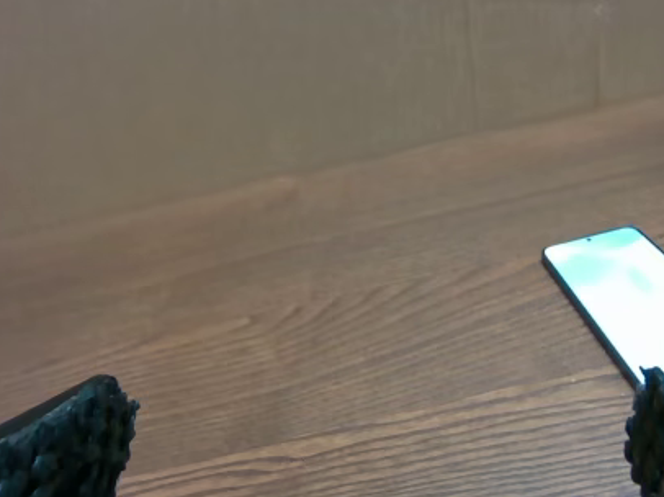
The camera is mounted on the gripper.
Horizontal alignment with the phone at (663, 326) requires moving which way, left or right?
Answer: Right.
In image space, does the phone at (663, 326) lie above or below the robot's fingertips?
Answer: Above.
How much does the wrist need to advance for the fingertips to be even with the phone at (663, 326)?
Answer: 18.0 centimeters.
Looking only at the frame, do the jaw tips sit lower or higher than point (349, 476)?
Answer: Higher.
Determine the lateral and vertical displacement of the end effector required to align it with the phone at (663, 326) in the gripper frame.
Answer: Right by 16.3 centimeters; down by 12.2 centimeters.
